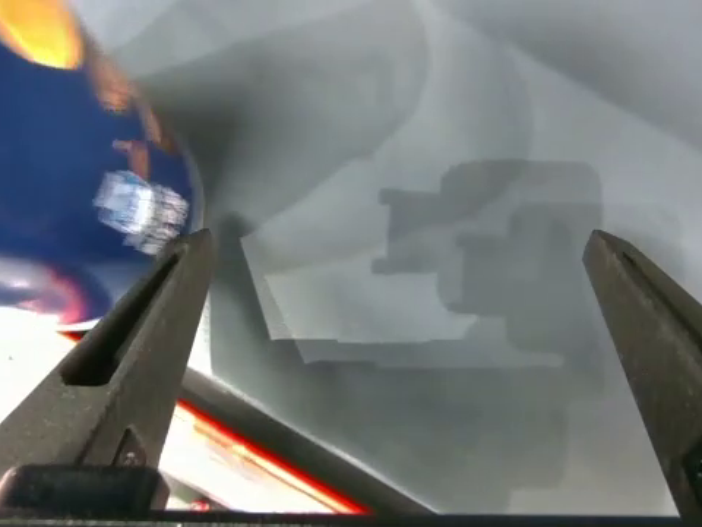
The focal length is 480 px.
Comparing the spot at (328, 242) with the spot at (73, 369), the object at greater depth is the spot at (328, 242).
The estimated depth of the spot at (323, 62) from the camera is 6.0 inches.
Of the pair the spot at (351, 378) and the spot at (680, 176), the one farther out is the spot at (680, 176).
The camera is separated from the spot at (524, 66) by 6.1 inches.
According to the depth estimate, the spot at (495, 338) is 5.3 inches from the camera.
